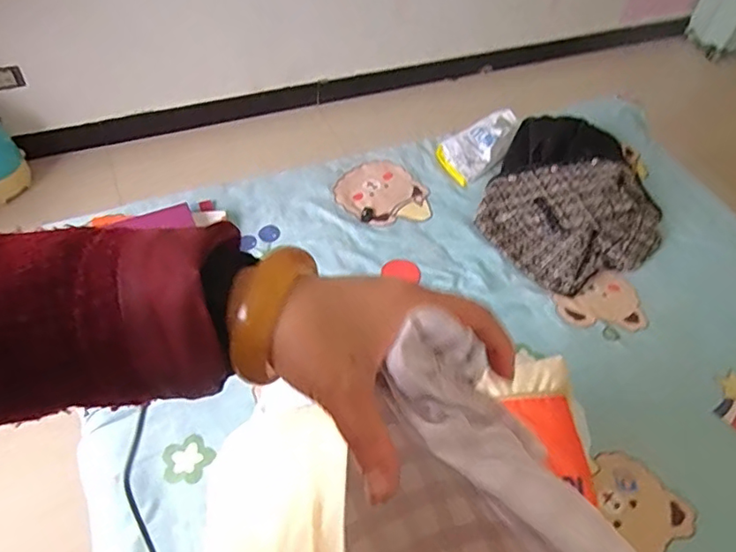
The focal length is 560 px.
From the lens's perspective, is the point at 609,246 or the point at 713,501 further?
the point at 609,246

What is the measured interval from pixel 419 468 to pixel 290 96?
210.2 cm

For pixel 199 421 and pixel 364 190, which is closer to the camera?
pixel 199 421

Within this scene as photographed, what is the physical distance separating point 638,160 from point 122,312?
145.0cm

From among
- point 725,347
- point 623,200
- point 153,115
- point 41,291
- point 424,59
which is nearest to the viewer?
point 41,291

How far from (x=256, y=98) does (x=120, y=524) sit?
167.5 cm

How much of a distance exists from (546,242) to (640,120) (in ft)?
2.197

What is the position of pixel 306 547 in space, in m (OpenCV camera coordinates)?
(-0.071, 0.316, 0.653)

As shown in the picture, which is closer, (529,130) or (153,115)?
(529,130)

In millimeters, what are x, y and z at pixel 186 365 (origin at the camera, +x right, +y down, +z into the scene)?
(-88, 43, 272)

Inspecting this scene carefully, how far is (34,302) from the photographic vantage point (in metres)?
0.257

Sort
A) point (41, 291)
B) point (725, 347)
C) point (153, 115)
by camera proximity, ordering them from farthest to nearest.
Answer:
point (153, 115), point (725, 347), point (41, 291)

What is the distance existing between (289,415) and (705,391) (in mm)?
772

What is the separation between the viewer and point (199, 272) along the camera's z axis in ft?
0.857

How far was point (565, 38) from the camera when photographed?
260.8cm

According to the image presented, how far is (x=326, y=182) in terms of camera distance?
124.6 centimetres

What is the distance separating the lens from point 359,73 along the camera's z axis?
7.587 ft

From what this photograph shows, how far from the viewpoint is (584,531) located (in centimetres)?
23.6

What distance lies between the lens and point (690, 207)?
4.470ft

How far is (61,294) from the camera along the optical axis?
0.258 meters

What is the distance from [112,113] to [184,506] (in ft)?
5.070

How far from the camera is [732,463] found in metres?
0.949

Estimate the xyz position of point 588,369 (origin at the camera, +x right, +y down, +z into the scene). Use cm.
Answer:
(40.4, 17.1, 103.1)
